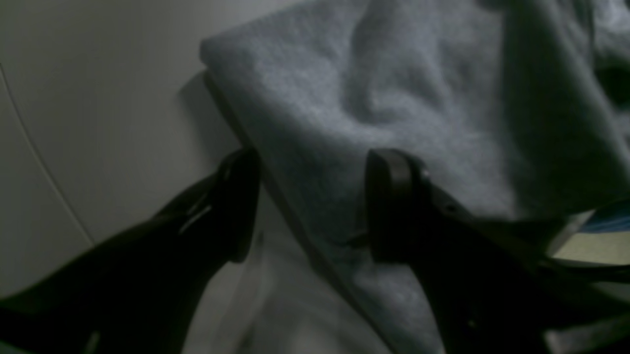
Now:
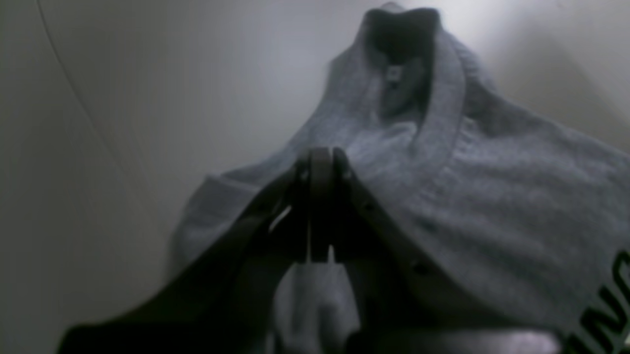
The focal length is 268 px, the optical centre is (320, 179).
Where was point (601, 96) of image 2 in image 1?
out of view
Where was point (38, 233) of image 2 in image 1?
out of view
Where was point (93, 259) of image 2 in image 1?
out of view
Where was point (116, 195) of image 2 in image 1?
out of view
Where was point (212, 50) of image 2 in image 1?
out of view
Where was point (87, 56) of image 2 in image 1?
out of view
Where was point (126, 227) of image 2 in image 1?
out of view
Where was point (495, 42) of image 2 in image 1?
out of view
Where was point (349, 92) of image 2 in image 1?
out of view
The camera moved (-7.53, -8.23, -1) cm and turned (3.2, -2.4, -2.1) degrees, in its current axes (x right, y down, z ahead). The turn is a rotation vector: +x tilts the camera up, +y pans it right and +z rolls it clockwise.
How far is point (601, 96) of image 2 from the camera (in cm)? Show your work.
In image 1: out of view, so can't triangulate
Estimated depth ≈ 19.3 cm
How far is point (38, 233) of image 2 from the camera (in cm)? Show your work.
In image 1: out of view, so can't triangulate
Estimated depth ≈ 13.9 cm
